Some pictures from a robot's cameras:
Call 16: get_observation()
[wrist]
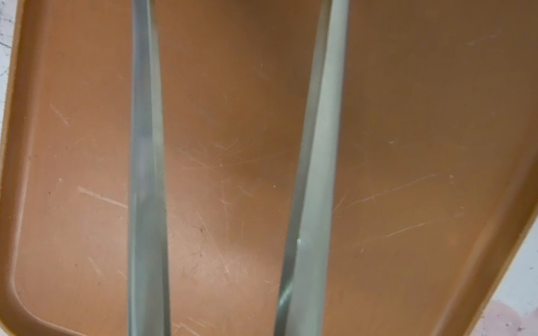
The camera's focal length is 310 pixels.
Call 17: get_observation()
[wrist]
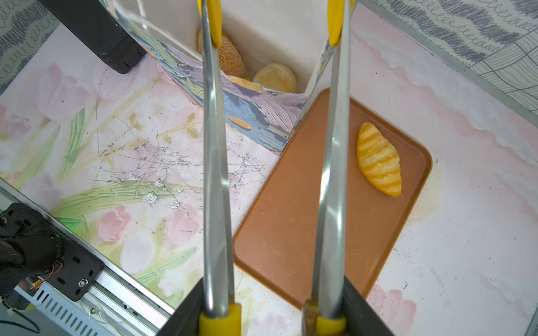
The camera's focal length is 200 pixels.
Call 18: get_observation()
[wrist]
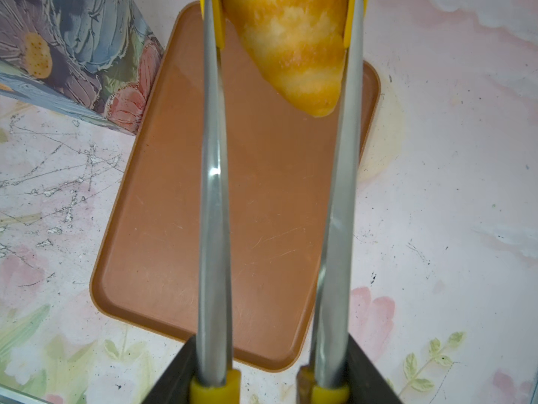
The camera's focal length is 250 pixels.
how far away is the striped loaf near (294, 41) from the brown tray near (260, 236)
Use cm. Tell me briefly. About 24.1 cm apart.
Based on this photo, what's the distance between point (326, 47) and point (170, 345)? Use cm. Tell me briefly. Close to 34.5 cm.
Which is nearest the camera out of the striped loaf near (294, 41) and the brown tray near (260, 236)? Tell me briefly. It's the striped loaf.
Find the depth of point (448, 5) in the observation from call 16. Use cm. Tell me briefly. Close to 16.6 cm.
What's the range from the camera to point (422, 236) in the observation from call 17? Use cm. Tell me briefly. Approximately 40.8 cm.
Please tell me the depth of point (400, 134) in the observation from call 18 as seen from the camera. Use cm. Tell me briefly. The camera is 33.3 cm from point (400, 134) in the observation from call 18.
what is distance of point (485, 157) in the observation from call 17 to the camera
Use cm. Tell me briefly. The depth is 42.9 cm.
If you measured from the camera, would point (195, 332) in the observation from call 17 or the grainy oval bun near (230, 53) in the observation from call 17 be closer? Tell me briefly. Point (195, 332) in the observation from call 17 sits closer.
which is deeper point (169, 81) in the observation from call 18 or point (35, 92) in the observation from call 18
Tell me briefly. Point (169, 81) in the observation from call 18 is further.
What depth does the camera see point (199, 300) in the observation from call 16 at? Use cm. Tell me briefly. 18.1 cm, roughly.
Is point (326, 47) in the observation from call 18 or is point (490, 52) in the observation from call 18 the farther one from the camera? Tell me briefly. Point (490, 52) in the observation from call 18 is the more distant one.
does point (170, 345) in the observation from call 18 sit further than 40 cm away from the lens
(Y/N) N.
